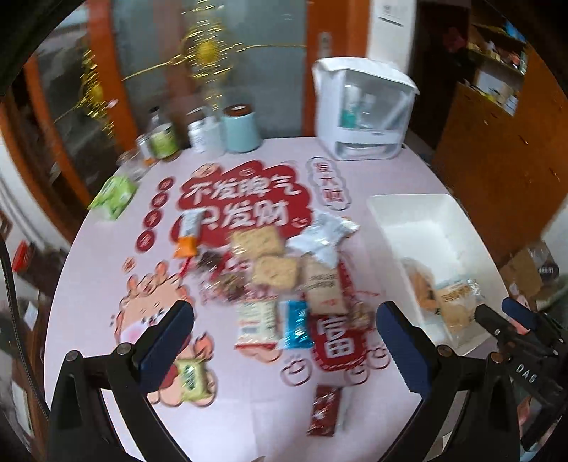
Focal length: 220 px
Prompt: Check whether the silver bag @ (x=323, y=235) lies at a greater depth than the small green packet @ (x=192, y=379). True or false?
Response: true

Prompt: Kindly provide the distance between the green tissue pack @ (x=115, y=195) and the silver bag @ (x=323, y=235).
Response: about 22.4 inches

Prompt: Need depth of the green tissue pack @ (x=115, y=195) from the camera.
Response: about 19.0 inches

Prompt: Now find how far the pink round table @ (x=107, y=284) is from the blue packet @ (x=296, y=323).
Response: about 16.1 inches

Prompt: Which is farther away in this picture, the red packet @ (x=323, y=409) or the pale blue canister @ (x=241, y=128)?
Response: the pale blue canister

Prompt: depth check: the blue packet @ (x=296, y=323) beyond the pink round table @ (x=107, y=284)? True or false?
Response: false

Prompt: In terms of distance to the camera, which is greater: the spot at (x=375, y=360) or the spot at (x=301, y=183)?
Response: the spot at (x=301, y=183)

